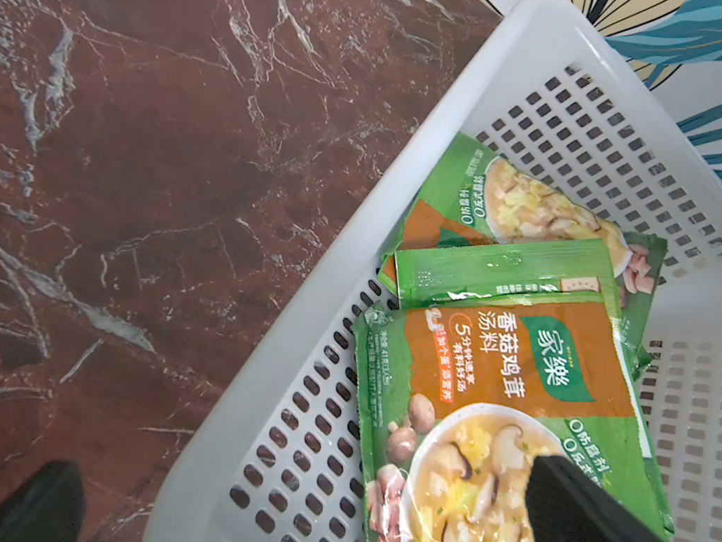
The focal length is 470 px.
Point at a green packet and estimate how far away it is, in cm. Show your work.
Position in the image: (489, 385)
Opposite edges: (362, 450), (642, 423)
Apparent span = sqrt((642 - 362)^2 + (450 - 423)^2) = 281 px
True span ≈ 15.2 cm
Depth = focal length * true span / apparent span = 470 * 15.2 / 281 = 25.4 cm
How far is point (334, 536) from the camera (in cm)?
22.2
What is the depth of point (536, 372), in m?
0.259
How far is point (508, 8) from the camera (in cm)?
48.1
